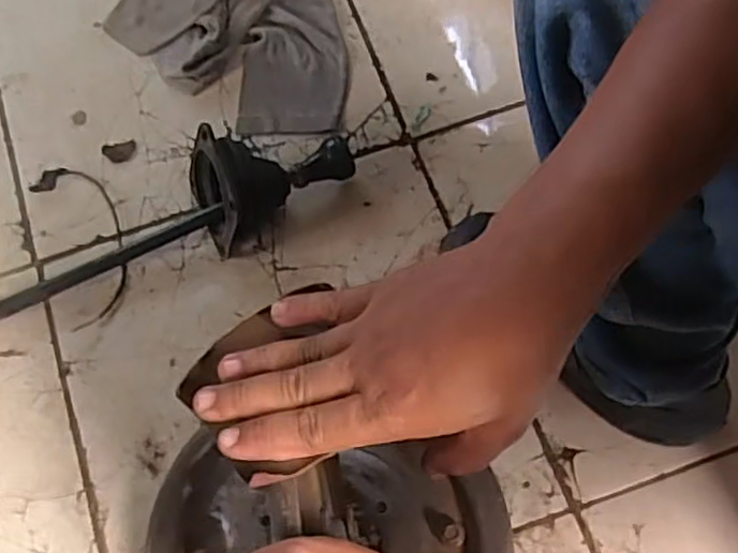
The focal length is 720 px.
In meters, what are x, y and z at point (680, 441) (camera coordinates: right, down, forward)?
(0.262, 0.140, 0.596)

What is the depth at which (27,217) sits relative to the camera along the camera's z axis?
2.399 feet

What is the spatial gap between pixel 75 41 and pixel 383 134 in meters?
0.365

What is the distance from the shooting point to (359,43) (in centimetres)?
80.1

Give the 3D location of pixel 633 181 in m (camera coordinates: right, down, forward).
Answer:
(0.098, -0.035, 0.272)

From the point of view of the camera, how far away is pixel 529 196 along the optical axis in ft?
0.952

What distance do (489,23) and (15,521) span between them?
685mm

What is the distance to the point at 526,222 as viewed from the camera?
0.284m

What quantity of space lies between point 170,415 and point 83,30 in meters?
0.457

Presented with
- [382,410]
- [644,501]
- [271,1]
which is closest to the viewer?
[382,410]

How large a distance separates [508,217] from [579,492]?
1.338ft

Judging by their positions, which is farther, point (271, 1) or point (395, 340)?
point (271, 1)

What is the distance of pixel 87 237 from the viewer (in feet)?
2.378

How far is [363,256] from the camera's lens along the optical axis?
0.714 metres

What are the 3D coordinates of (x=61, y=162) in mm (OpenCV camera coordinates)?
(-319, -116, 750)

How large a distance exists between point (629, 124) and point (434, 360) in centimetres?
11.6

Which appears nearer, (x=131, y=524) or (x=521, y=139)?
(x=131, y=524)

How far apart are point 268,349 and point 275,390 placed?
0.025 meters

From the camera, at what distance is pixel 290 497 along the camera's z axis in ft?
1.021

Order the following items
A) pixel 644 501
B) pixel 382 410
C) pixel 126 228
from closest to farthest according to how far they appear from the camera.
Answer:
1. pixel 382 410
2. pixel 644 501
3. pixel 126 228

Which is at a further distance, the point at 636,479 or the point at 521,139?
the point at 521,139

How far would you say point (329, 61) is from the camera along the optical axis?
790 millimetres

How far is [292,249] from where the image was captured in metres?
0.718
